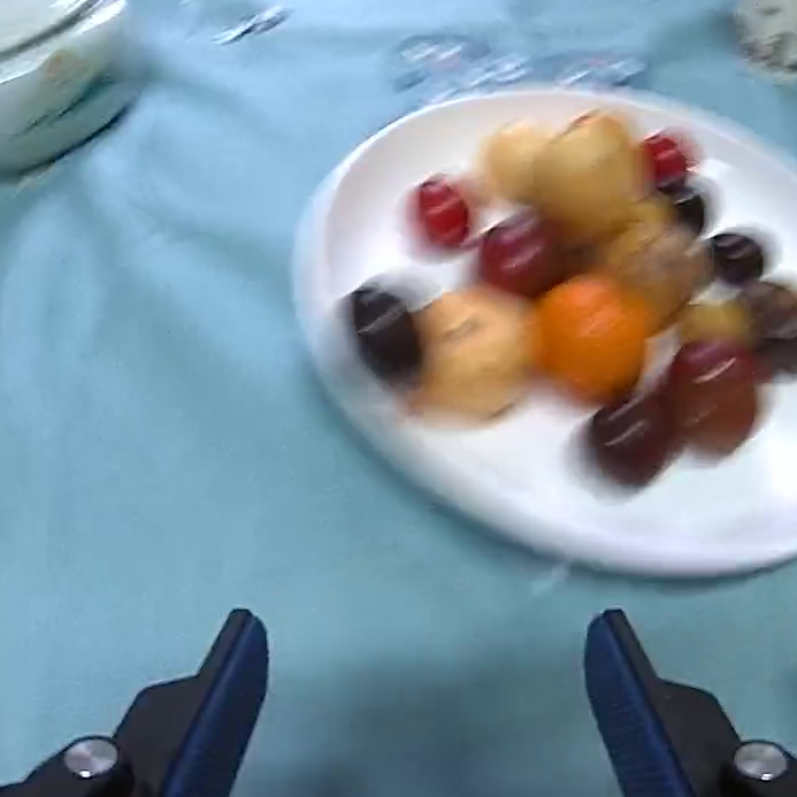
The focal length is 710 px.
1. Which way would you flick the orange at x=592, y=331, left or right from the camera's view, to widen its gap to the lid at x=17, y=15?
right
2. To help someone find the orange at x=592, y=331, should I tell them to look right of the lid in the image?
yes
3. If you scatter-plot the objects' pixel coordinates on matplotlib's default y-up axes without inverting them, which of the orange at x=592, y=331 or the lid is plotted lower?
the lid
